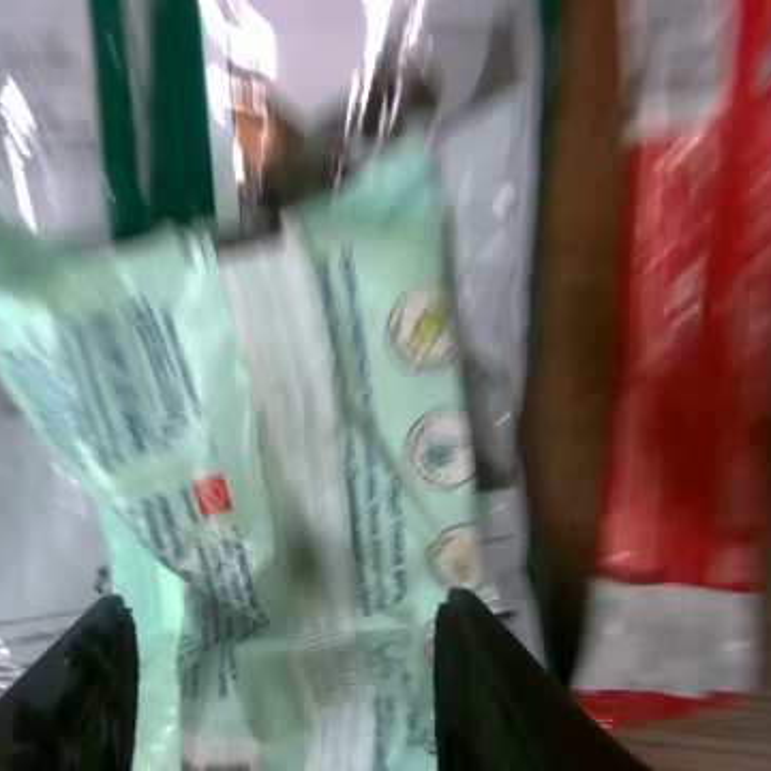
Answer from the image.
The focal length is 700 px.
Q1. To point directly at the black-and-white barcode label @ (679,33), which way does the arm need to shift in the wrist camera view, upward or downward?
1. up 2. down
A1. 1

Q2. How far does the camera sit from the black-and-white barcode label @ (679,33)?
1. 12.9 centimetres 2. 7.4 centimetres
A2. 1

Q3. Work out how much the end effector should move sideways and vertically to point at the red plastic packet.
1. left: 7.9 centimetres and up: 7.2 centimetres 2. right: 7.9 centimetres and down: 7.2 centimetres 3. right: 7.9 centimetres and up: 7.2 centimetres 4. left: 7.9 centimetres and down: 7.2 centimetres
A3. 3

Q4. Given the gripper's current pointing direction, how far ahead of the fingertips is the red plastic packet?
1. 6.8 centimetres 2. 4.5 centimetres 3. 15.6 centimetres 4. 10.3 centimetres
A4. 1

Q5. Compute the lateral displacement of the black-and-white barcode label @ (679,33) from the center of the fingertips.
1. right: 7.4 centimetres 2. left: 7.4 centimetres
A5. 1

